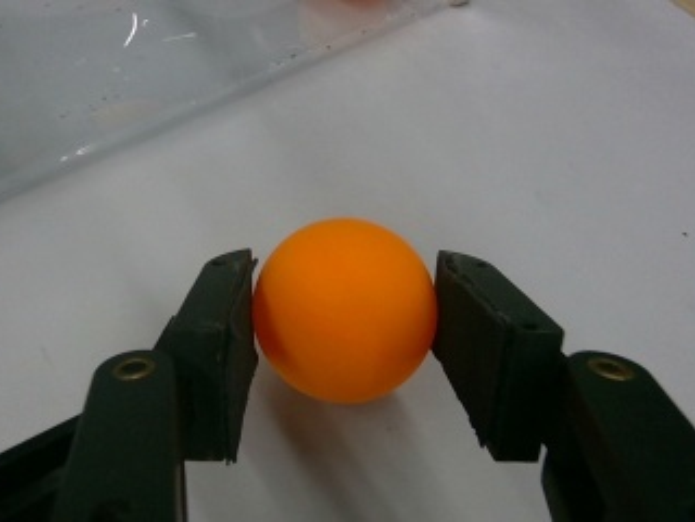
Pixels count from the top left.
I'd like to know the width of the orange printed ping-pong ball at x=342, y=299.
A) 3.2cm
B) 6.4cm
A
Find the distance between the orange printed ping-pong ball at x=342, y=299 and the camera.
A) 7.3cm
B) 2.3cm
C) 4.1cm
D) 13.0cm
A
